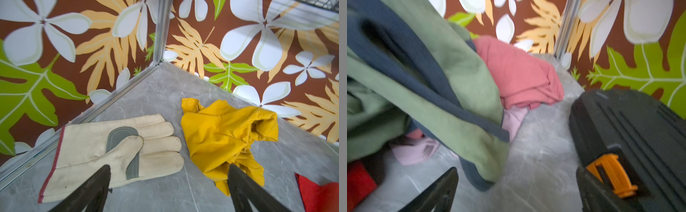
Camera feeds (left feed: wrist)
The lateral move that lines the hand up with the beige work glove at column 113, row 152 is 11 centimetres to the left.
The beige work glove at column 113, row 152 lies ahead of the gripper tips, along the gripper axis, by 11 centimetres.
